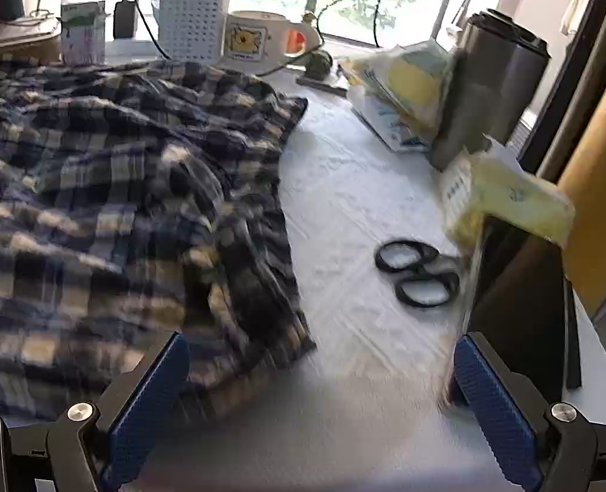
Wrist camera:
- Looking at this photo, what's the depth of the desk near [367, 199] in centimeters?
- 28.0cm
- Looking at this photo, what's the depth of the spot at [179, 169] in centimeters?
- 20.6cm
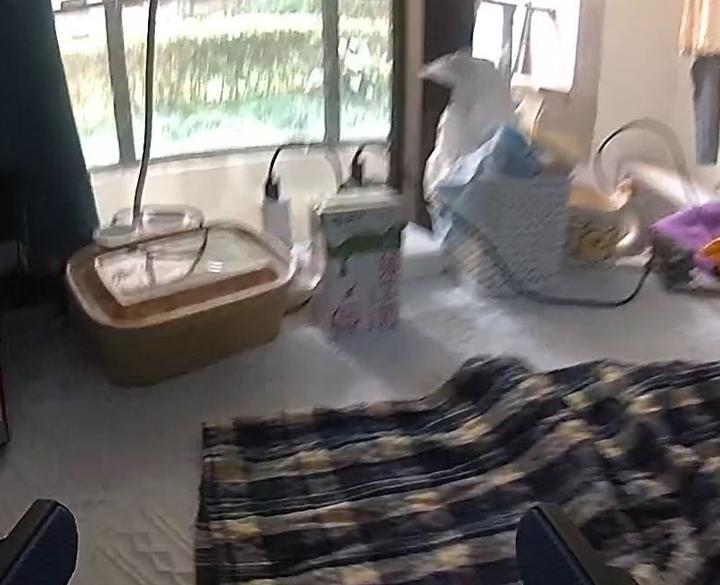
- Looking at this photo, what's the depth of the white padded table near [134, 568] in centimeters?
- 22.4cm
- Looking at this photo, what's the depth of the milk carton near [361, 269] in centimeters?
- 41.0cm
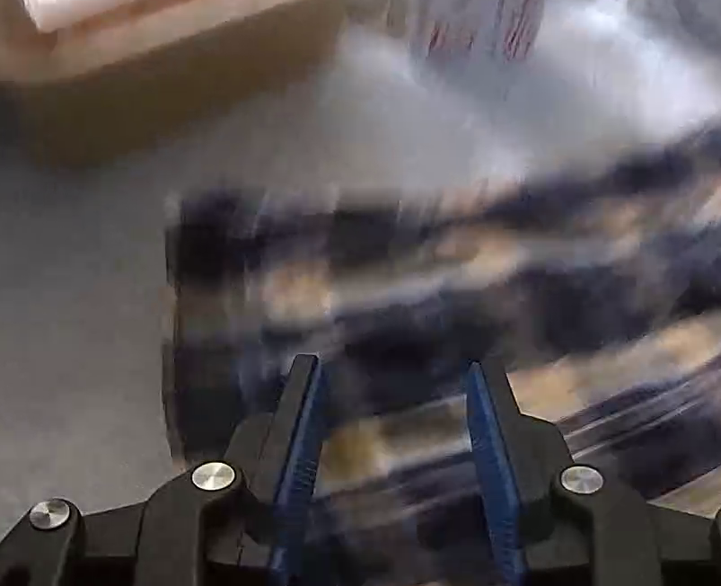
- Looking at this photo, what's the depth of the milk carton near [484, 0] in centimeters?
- 19.8cm
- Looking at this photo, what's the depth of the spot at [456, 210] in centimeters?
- 17.4cm
